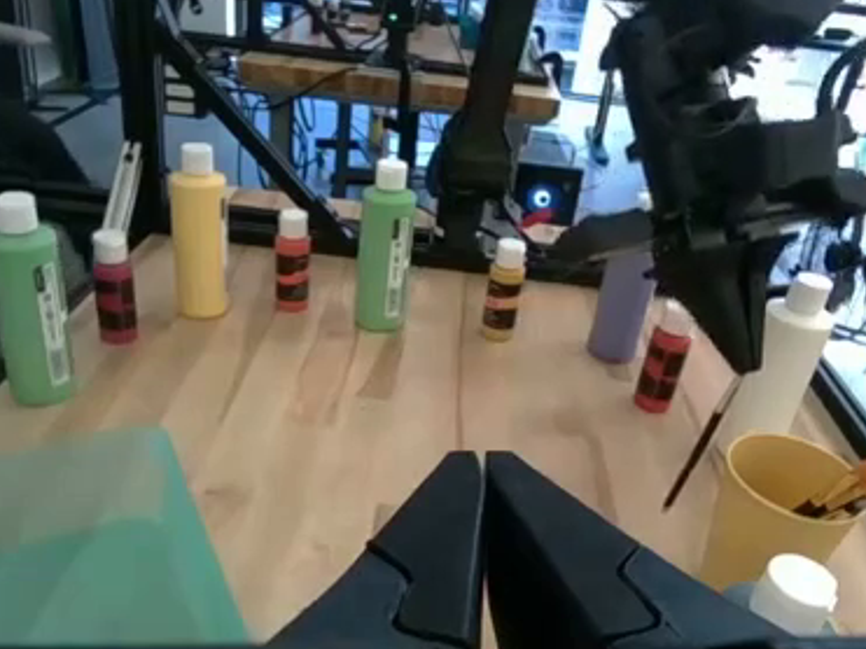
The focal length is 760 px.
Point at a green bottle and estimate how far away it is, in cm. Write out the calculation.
Location: (22, 257)
Endpoints: (11, 191), (46, 403)
Apparent size = √((46 − 11)² + (403 − 191)²) = 215 px
Physical size ≈ 16.3 cm
Distance from the camera = focal length × physical size / apparent size = 760 × 16.3 / 215 = 57.6 cm
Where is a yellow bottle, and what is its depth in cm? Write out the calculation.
Location: (199, 201)
Endpoints: (194, 143), (204, 318)
Apparent size = √((204 − 194)² + (318 − 143)²) = 175 px
Physical size ≈ 16.2 cm
Distance from the camera = focal length × physical size / apparent size = 760 × 16.2 / 175 = 70.4 cm
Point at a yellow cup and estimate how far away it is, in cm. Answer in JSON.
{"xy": [780, 468], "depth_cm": 47.7}
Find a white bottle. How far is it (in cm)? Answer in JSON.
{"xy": [799, 323], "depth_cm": 55.5}
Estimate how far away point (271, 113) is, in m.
1.887
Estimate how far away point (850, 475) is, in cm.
44.2
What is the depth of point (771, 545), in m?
0.432
